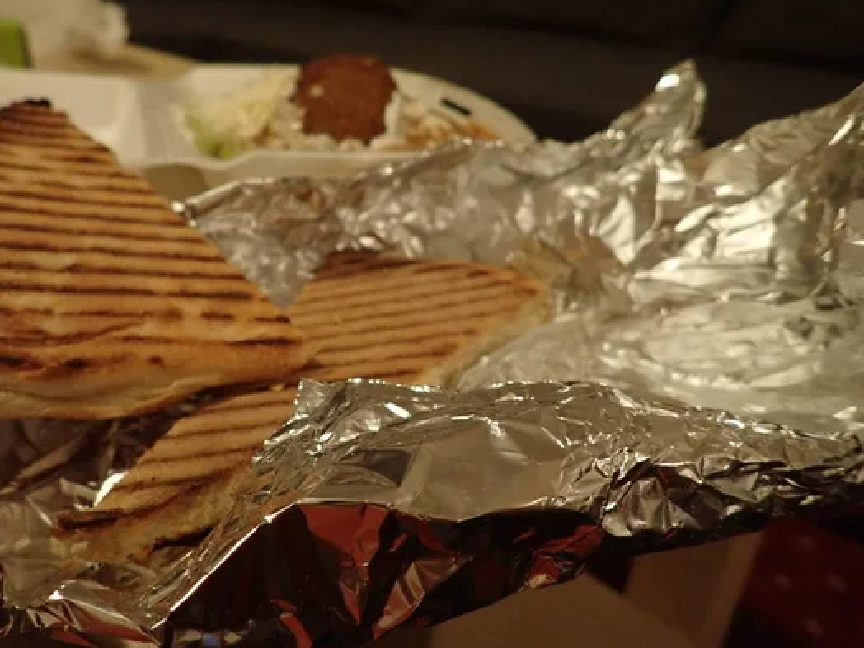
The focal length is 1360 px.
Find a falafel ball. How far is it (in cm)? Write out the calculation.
Pixel: (345, 96)
Edges: (294, 96), (391, 96)
Apparent size = 391 − 294 = 97 px
True size ≈ 4.3 cm
Distance = focal length × true size ÷ apparent size = 1360 × 4.3 ÷ 97 = 60.3 cm
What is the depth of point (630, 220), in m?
0.507
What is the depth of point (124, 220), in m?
0.472
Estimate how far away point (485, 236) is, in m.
0.529
